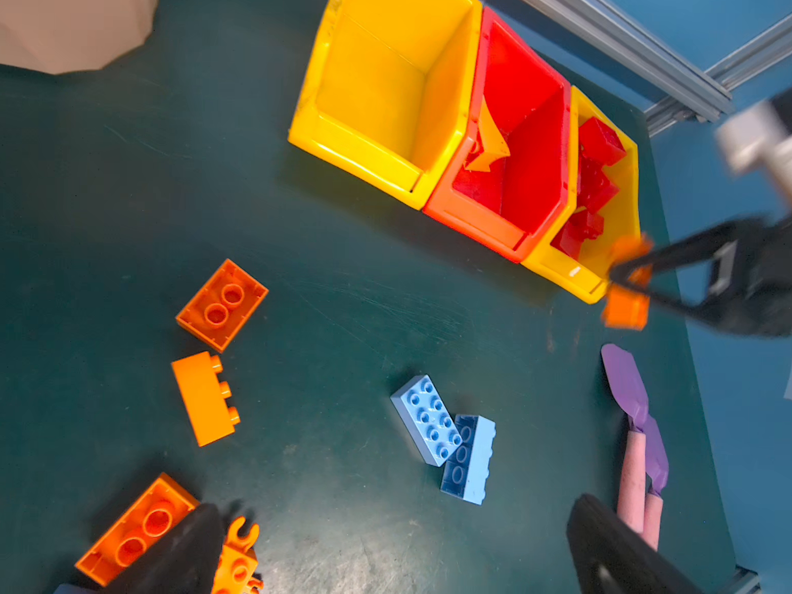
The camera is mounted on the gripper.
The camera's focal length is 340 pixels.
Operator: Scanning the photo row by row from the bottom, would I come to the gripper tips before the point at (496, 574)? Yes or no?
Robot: no
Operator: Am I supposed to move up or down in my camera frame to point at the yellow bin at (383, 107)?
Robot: up
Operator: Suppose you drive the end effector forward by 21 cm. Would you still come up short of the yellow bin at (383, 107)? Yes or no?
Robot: yes
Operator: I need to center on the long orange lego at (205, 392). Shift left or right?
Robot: left
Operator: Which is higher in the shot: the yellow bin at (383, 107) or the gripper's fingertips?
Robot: the yellow bin at (383, 107)
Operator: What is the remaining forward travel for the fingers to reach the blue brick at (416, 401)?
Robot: 15.8 cm
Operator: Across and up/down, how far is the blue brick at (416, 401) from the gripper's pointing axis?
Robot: right: 2.5 cm, then down: 9.2 cm
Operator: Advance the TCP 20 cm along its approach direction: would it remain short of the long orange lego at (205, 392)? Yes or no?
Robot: no
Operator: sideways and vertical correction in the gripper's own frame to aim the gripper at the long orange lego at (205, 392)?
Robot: left: 10.6 cm, then down: 3.8 cm
